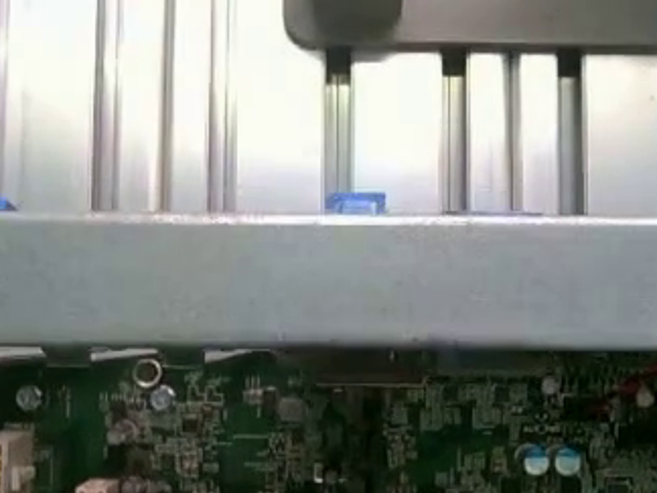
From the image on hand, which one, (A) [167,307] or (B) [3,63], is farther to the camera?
(B) [3,63]

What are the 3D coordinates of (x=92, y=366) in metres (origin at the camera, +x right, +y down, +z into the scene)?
(-0.073, 0.037, 0.247)

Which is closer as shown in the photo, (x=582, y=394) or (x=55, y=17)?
(x=582, y=394)

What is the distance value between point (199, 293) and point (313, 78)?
0.627 ft

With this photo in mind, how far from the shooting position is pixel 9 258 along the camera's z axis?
0.099 m

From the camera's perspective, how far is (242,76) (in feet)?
0.915

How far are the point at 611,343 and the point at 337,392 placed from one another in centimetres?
15.5

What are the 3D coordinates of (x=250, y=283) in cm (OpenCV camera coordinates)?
(-1.0, 0.5, 9.9)

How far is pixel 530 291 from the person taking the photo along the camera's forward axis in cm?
9.9

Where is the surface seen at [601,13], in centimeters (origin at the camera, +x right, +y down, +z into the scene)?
(9.3, -7.9, 27.6)

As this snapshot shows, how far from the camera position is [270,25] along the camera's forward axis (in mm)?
281

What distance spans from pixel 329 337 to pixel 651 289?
0.134 ft

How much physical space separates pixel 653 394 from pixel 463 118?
0.364 ft

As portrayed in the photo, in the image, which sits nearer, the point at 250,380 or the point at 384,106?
the point at 250,380

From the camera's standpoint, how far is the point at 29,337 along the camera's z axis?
0.323 feet

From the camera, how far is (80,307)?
0.323 feet

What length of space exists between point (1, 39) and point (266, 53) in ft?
0.303

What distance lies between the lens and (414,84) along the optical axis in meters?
0.279

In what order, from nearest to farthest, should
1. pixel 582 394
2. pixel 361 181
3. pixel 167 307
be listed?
pixel 167 307
pixel 582 394
pixel 361 181

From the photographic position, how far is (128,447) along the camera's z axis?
0.244 m

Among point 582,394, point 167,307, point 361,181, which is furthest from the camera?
point 361,181

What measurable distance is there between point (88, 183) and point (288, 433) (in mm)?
109

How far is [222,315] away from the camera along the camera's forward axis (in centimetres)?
9.8
